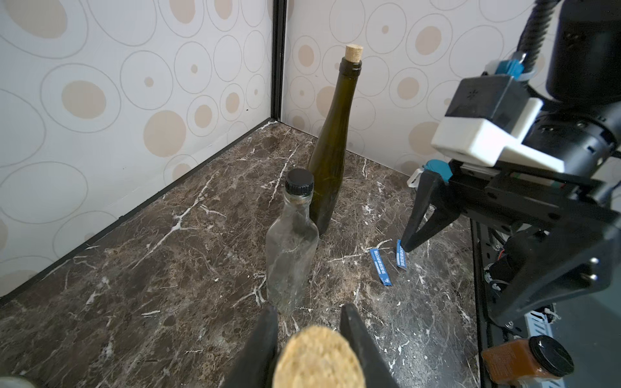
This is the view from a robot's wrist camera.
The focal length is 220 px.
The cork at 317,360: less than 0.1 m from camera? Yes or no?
Yes.
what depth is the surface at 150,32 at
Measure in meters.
About 0.404 m.
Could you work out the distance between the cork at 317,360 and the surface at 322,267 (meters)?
About 0.397 m.
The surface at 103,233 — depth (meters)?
About 0.442 m.
